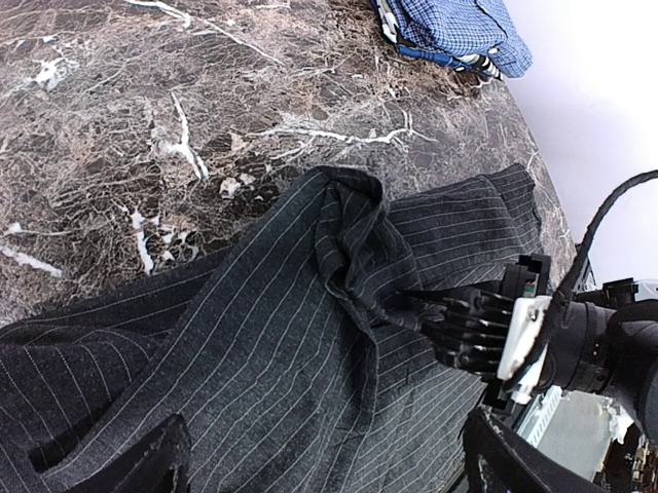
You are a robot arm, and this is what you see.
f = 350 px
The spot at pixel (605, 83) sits 468 millimetres from the camera.
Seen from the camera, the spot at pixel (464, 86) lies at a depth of 454 millimetres.
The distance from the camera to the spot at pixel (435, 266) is 314 millimetres.
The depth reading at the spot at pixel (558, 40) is 501 millimetres.
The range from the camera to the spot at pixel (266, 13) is 284 millimetres.
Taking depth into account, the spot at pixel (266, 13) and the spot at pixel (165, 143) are 178 millimetres apart.
